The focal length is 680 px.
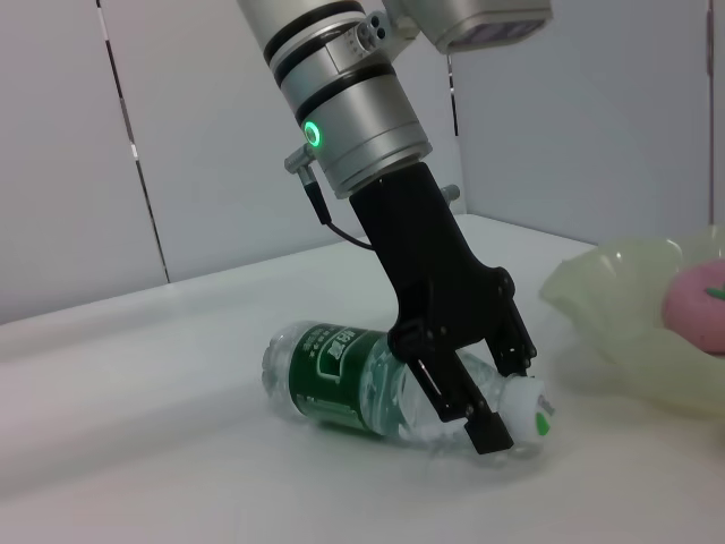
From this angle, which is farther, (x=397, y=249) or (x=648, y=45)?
(x=648, y=45)

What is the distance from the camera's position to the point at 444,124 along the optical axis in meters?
0.889

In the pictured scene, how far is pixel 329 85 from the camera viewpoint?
12.69 inches

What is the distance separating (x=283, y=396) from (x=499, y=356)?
146mm

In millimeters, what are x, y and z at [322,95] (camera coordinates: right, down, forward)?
(-23, -84, 325)

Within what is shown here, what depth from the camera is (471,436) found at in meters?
0.336

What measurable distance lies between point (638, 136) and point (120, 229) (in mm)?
549

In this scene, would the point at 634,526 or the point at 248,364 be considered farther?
the point at 248,364

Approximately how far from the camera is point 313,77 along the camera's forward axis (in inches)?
12.77

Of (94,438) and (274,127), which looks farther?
(274,127)

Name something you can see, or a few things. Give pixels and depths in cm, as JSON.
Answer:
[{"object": "bottle", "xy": [352, 380], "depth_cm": 38.8}]

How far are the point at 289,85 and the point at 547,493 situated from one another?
0.772ft

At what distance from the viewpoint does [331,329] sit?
0.421 meters

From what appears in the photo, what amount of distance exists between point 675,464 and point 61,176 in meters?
0.657

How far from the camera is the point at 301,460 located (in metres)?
0.398

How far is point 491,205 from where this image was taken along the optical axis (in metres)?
0.870

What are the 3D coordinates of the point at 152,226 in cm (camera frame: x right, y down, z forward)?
(-24.9, -5.4, 78.9)

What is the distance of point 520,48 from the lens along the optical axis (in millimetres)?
736
